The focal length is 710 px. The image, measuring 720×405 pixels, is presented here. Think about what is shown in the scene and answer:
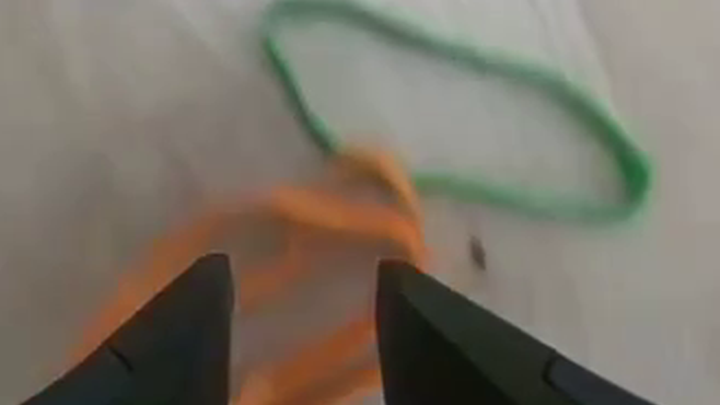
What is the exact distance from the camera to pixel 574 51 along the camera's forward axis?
13.9cm

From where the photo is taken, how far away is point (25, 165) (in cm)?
12.7

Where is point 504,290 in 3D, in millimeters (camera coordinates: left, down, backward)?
(-26, 16, -142)

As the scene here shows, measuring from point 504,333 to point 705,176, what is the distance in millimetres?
80

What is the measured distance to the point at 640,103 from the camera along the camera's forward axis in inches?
5.57

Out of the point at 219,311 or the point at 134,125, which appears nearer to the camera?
the point at 219,311

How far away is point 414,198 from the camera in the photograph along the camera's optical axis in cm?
13.6

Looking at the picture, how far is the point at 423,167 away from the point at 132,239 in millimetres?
57

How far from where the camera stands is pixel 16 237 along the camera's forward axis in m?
0.13

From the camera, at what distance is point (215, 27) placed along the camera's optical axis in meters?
0.13

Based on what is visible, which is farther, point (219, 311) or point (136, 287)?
point (136, 287)

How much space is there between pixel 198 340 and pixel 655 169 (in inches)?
3.98

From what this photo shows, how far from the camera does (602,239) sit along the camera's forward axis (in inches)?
5.62

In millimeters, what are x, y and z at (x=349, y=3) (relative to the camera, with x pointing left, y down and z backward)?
(2, -37, -131)

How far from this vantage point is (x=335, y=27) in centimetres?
13.2

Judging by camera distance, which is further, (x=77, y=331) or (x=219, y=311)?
(x=77, y=331)

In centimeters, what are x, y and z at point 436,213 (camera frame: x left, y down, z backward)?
(-1.4, 0.2, -13.7)

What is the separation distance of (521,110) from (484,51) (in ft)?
0.04

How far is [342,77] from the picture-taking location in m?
0.13

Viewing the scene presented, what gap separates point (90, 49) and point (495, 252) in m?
0.09
